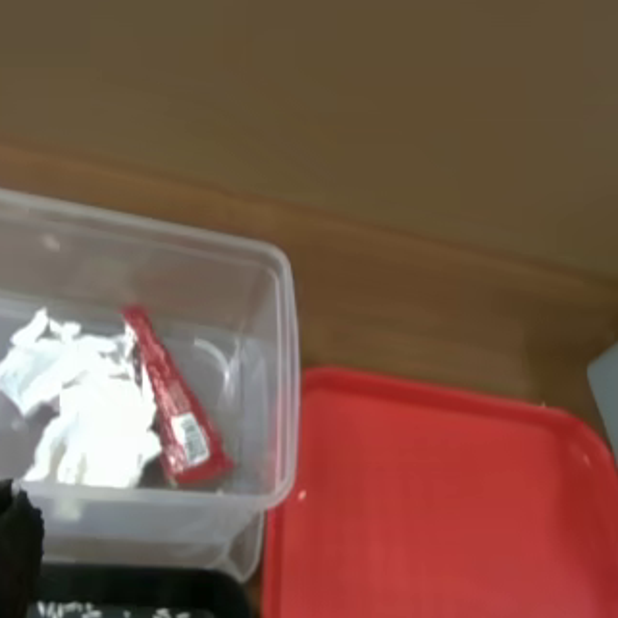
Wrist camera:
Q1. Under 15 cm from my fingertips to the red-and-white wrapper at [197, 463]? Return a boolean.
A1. False

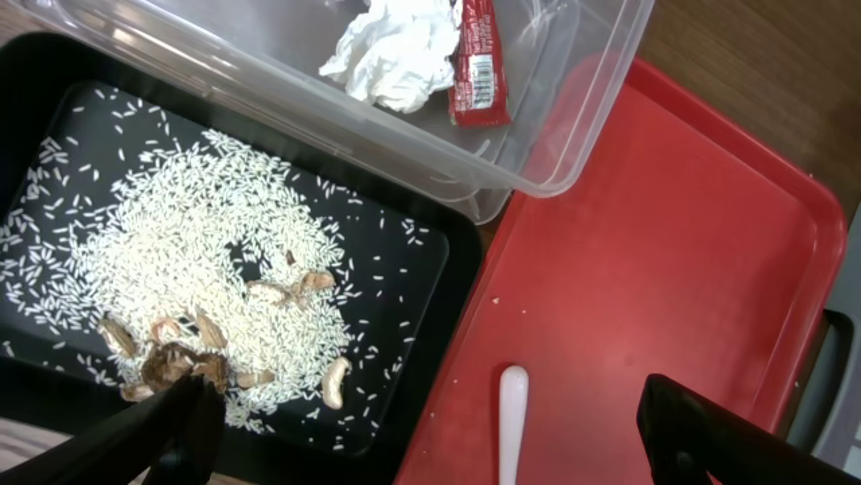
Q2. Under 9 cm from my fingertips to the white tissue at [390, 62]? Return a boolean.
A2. False

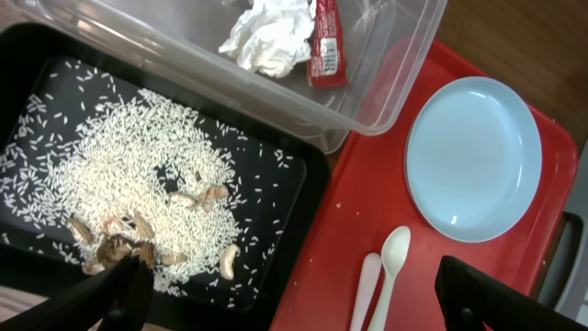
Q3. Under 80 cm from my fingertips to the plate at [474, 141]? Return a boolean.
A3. True

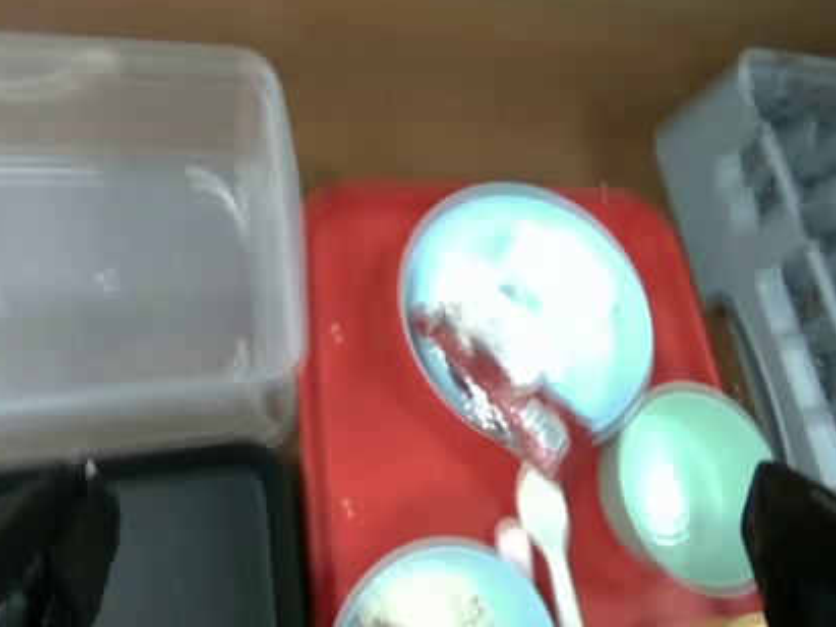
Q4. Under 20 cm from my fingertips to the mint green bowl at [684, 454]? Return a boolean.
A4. False

